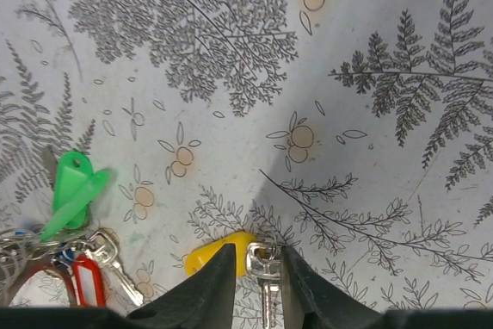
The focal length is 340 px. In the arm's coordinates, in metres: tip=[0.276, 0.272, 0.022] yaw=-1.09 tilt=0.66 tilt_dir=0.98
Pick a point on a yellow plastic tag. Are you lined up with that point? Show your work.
Yellow plastic tag: pixel (222, 251)
Going straight down, the gripper lands at: (271, 238)
Error right in the picture ≈ -0.008 m
Error up in the picture ≈ 0.008 m (measured in the arm's xy plane; from this camera angle, the point appears below the landing spot)
Picture right, in the arm's axes = (cos(yaw), sin(yaw)) = (cos(-1.09), sin(-1.09)) = (0.462, -0.887)
Picture up, in the arm's axes = (-sin(yaw), cos(yaw)) = (0.887, 0.462)
Move = error right × picture right + error up × picture up = -0.008 × (0.462, -0.887) + 0.008 × (0.887, 0.462) = (0.003, 0.011) m
New position = tip + move = (0.276, 0.272) + (0.003, 0.011) = (0.279, 0.283) m
Length of the move = √(0.003² + 0.011²) = 0.011 m
Lined up (within 0.02 m)? 0.011 < 0.02, so yes
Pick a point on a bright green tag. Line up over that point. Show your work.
Bright green tag: pixel (72, 191)
Going straight down, the gripper lands at: (271, 238)
Error right in the picture ≈ -0.117 m
Error up in the picture ≈ 0.016 m
Picture right, in the arm's axes = (cos(yaw), sin(yaw)) = (cos(-1.09), sin(-1.09)) = (0.462, -0.887)
Picture up, in the arm's axes = (-sin(yaw), cos(yaw)) = (0.887, 0.462)
Move = error right × picture right + error up × picture up = -0.117 × (0.462, -0.887) + 0.016 × (0.887, 0.462) = (-0.040, 0.111) m
New position = tip + move = (0.276, 0.272) + (-0.040, 0.111) = (0.236, 0.383) m
Length of the move = √((-0.040)² + 0.111²) = 0.118 m
Already lined up (within 0.02 m)? 0.118 ≥ 0.02, so no
